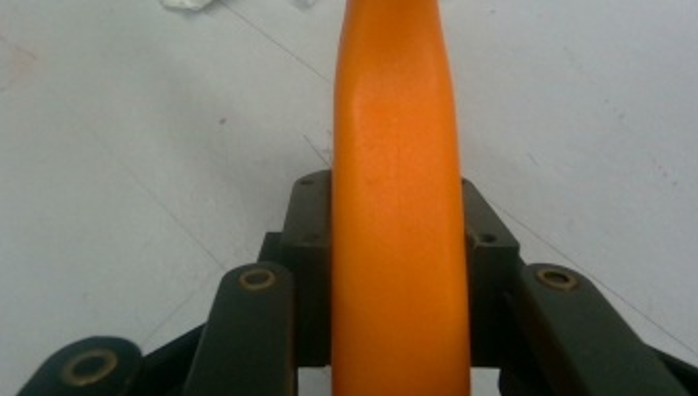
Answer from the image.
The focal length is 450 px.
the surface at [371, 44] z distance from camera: 0.082 m
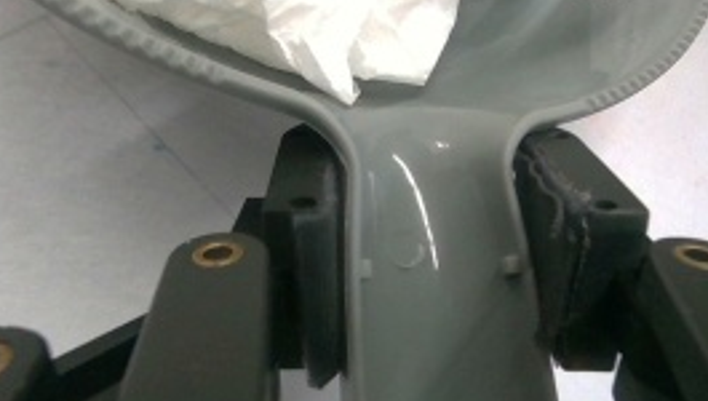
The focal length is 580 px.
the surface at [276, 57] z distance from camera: 0.105 m
